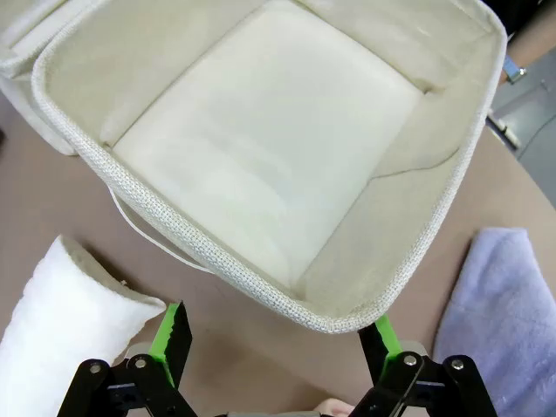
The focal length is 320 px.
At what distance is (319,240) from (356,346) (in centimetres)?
9.9

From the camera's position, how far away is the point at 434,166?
0.17 metres

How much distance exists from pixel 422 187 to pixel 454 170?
0.095 ft

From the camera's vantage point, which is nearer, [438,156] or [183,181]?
[438,156]

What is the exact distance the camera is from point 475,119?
0.15 meters

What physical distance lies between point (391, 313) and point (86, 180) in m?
0.29

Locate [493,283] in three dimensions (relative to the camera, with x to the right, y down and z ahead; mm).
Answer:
(193, 66, 232)

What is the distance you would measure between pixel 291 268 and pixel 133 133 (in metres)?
0.18

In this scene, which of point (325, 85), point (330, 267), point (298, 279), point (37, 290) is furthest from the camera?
point (325, 85)

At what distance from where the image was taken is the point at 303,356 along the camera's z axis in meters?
0.24

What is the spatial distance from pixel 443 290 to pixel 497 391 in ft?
0.42

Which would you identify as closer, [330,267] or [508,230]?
[330,267]

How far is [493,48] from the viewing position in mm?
181

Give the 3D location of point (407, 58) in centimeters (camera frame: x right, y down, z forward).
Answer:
(13.1, -15.3, 27.8)

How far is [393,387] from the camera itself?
0.08 metres

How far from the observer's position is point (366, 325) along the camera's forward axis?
115 mm

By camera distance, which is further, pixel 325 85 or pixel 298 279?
pixel 325 85

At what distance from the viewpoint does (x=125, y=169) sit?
0.12 metres

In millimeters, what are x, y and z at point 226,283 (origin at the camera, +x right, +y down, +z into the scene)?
(-41, 59, 243)

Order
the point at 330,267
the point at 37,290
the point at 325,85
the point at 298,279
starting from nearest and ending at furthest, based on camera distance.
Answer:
the point at 37,290 → the point at 330,267 → the point at 298,279 → the point at 325,85

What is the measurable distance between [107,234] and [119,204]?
1.04 inches

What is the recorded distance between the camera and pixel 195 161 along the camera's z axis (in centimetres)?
25.6

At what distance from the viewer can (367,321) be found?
4.52 inches
